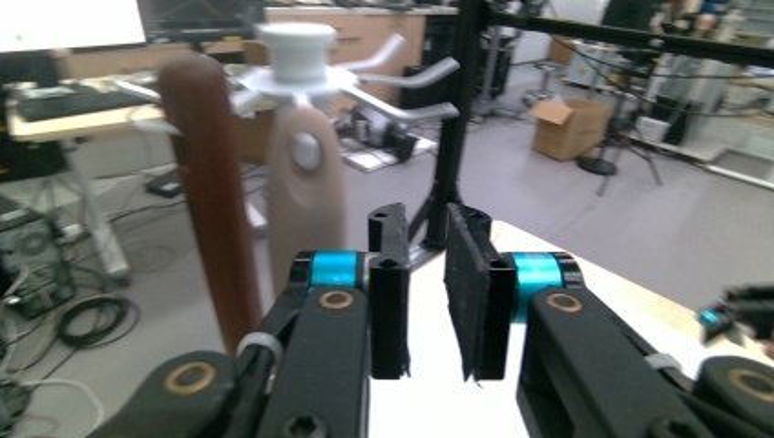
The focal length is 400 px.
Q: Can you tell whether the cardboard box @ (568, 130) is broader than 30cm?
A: Yes
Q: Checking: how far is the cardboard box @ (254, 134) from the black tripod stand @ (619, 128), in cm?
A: 276.3cm
